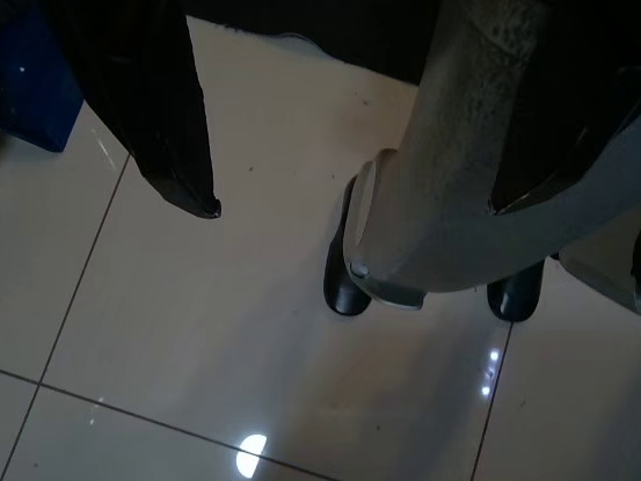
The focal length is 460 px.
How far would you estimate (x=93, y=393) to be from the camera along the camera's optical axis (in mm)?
579

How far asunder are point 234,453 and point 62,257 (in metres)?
0.34

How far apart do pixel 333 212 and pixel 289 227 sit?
0.206ft

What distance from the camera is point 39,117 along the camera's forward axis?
606 mm

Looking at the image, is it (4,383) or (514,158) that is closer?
(514,158)

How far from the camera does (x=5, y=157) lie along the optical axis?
61.5 cm

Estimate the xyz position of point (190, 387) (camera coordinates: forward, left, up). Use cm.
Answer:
(59.0, 17.0, -19.4)

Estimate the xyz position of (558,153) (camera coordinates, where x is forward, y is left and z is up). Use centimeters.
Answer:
(8.5, -4.4, 1.6)

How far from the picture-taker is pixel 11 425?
56.6 centimetres

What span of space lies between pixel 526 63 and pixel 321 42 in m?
0.58

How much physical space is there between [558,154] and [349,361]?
0.55 metres

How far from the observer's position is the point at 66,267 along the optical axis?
1.969ft

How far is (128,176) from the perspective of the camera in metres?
0.62

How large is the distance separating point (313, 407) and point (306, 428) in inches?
1.13

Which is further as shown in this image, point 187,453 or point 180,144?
point 187,453

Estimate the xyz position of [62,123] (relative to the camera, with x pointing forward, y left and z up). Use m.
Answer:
(0.615, 0.347, 0.157)

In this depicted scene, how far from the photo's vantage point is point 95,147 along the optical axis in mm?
622

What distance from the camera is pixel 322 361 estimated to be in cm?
60.5

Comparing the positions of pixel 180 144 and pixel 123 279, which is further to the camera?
pixel 123 279

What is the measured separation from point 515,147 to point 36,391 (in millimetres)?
665

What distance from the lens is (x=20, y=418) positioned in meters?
0.57
